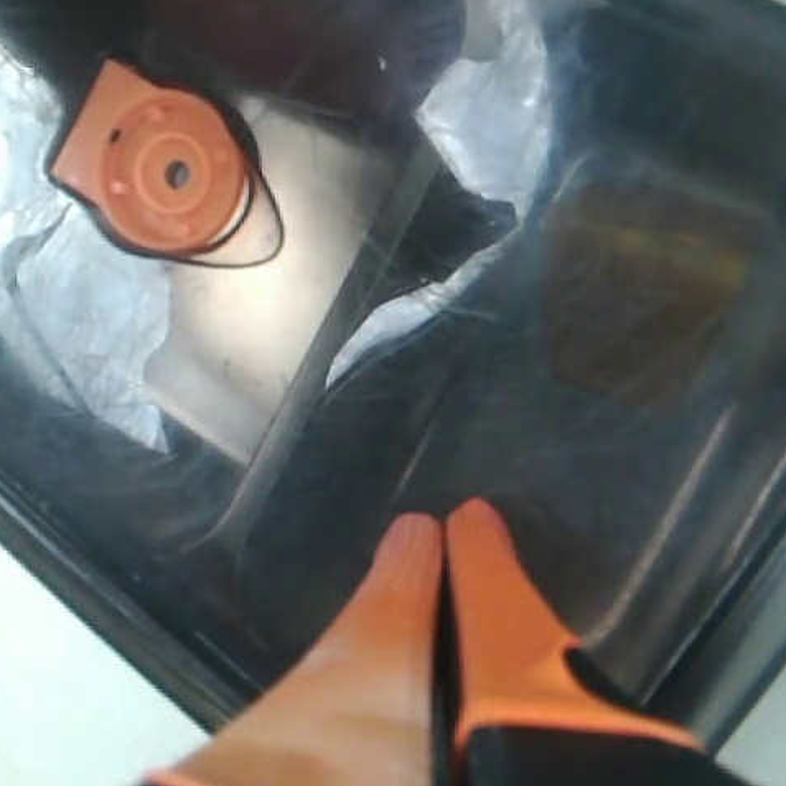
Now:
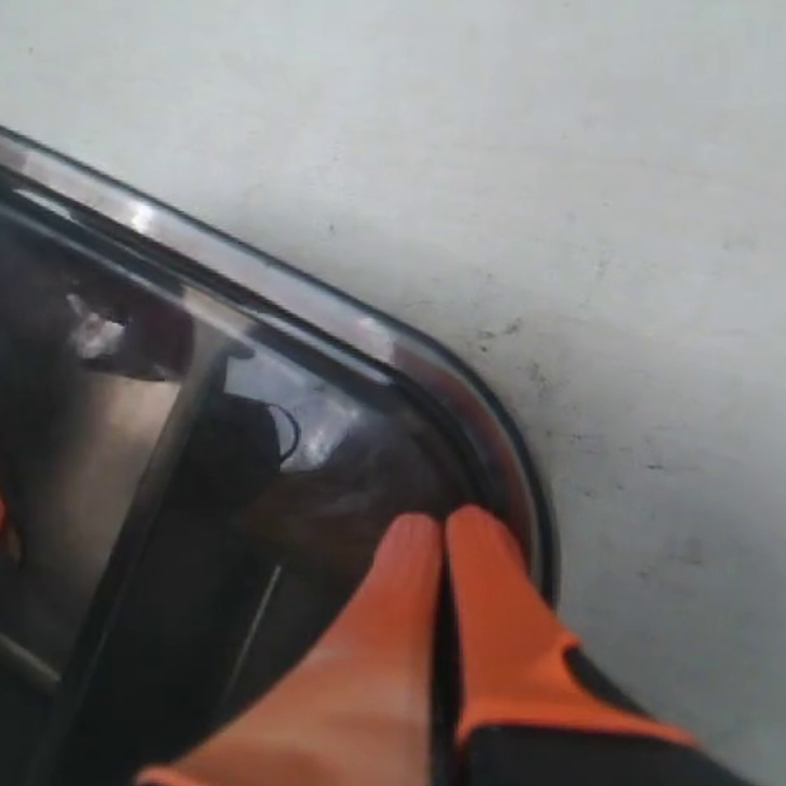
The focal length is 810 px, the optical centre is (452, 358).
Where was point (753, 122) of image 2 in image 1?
out of view
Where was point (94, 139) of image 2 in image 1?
out of view
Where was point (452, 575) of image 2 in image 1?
on the gripper
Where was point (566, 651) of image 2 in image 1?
on the gripper
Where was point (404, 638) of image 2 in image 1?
on the gripper
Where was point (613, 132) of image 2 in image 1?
out of view
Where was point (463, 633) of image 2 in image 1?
on the gripper
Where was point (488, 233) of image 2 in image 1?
out of view
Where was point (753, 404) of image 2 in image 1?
out of view
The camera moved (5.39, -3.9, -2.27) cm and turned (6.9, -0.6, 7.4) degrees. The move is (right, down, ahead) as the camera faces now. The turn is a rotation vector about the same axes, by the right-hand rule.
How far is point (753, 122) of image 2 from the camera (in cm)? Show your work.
Same point in image 1: out of view, so can't triangulate
Estimated depth ≈ 19.0 cm
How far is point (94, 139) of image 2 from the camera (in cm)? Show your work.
Same point in image 1: out of view, so can't triangulate
Estimated depth ≈ 25.4 cm
